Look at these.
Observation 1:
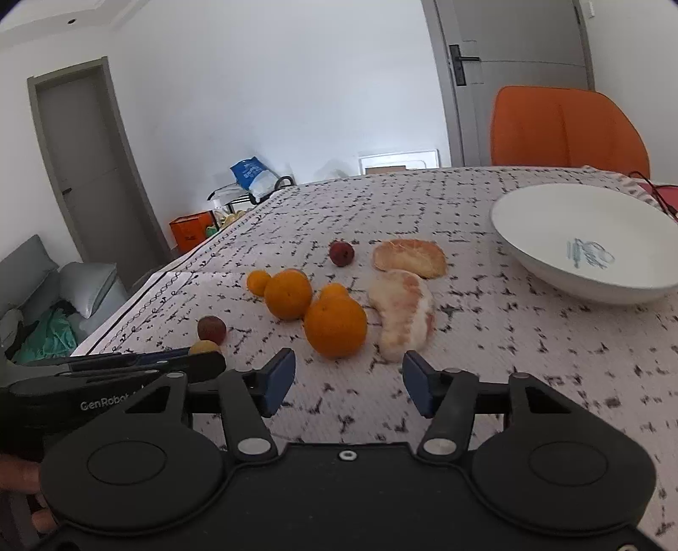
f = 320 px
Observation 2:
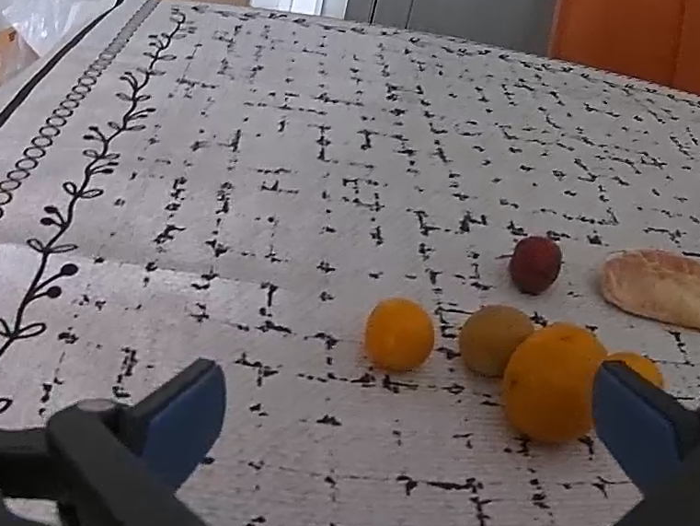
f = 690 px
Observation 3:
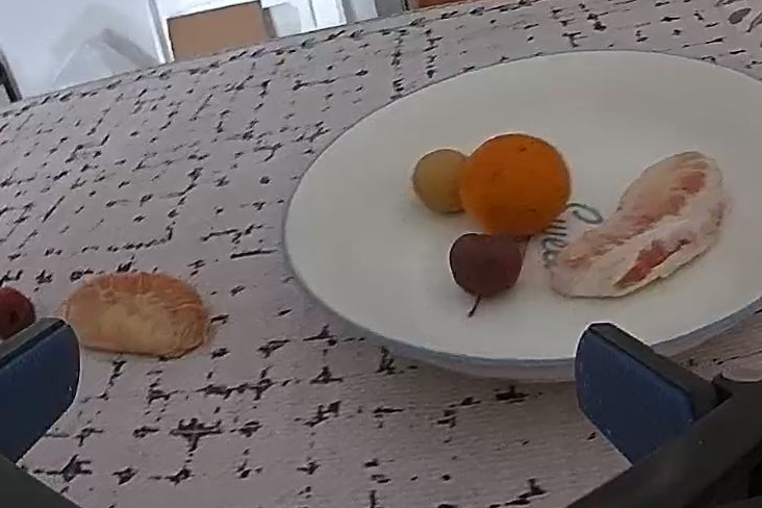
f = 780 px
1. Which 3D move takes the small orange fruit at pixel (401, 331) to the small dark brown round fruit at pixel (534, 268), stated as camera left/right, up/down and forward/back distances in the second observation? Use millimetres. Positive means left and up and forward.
(-55, +16, +59)
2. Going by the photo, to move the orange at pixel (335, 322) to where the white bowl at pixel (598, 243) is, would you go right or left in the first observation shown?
right
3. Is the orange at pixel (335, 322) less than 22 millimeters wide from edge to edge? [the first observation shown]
No.
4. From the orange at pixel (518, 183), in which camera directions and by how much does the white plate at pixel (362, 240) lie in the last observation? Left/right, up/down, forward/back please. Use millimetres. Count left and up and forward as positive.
(+58, -23, +19)
